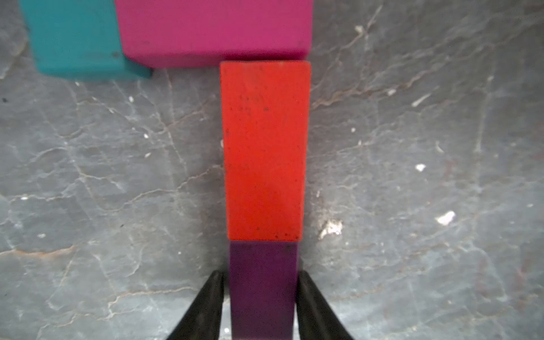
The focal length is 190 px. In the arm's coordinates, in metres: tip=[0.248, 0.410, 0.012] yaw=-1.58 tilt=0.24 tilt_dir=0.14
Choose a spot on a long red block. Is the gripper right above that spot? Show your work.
Long red block: pixel (263, 150)
Where the gripper would land: (265, 279)
Error right in the image ≈ 0.000 m
Error up in the image ≈ 0.062 m
Image right, in the arm's axes = (cos(yaw), sin(yaw)) = (cos(-1.58), sin(-1.58)) = (-0.009, -1.000)
Image up, in the arm's axes = (-sin(yaw), cos(yaw)) = (1.000, -0.009)
Move = error right * image right + error up * image up = 0.000 * (-0.009, -1.000) + 0.062 * (1.000, -0.009) = (0.062, -0.001) m
New position = tip + move = (0.248, 0.410) + (0.062, -0.001) = (0.310, 0.409) m
Length of the move = sqrt(0.062^2 + (-0.001)^2) = 0.062 m
Lined up (within 0.02 m)? 0.062 >= 0.02, so no
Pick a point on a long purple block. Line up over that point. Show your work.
Long purple block: pixel (263, 288)
Where the gripper would land: (265, 279)
Error right in the image ≈ 0.000 m
Error up in the image ≈ 0.008 m, ignoring height (the point only appears below the landing spot because of the viewpoint)
Image right, in the arm's axes = (cos(yaw), sin(yaw)) = (cos(-1.58), sin(-1.58)) = (-0.009, -1.000)
Image up, in the arm's axes = (-sin(yaw), cos(yaw)) = (1.000, -0.009)
Move = error right * image right + error up * image up = 0.000 * (-0.009, -1.000) + 0.008 * (1.000, -0.009) = (0.008, 0.000) m
New position = tip + move = (0.248, 0.410) + (0.008, 0.000) = (0.256, 0.410) m
Length of the move = sqrt(0.008^2 + 0.000^2) = 0.008 m
Lined up already (within 0.02 m)? 0.008 < 0.02, so yes
